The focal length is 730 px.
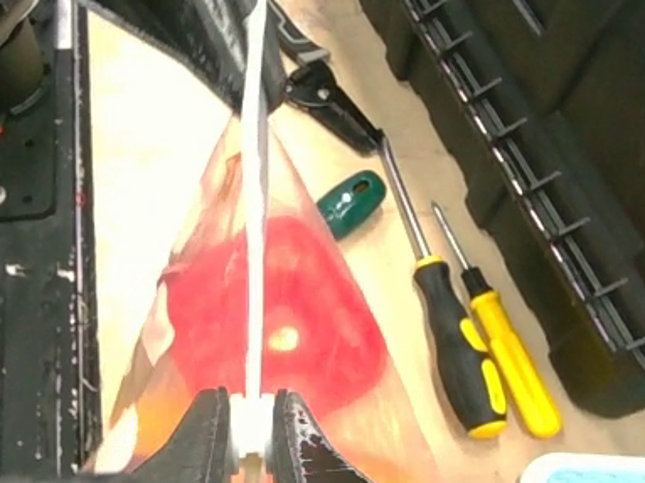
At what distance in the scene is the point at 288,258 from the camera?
0.649 feet

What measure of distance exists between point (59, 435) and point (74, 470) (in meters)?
0.02

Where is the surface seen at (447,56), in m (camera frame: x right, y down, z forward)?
(0.062, -0.094, 0.374)

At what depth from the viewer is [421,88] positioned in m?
0.49

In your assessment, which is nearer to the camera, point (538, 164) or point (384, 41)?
point (538, 164)

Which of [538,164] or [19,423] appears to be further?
[19,423]

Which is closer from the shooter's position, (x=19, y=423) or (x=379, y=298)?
(x=19, y=423)

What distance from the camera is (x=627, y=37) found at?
290 millimetres

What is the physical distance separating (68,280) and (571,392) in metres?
0.29

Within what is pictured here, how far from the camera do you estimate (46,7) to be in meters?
0.50

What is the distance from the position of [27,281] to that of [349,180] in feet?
0.65

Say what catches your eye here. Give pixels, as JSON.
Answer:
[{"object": "zipper", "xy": [256, 234]}]

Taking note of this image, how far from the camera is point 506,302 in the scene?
436 mm

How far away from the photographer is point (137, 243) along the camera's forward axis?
0.43m

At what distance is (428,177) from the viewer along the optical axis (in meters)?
0.47

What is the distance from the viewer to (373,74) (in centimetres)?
50.4

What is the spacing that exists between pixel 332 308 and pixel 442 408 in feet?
0.73

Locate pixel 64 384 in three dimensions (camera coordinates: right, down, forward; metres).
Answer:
(-0.141, 0.078, 0.390)
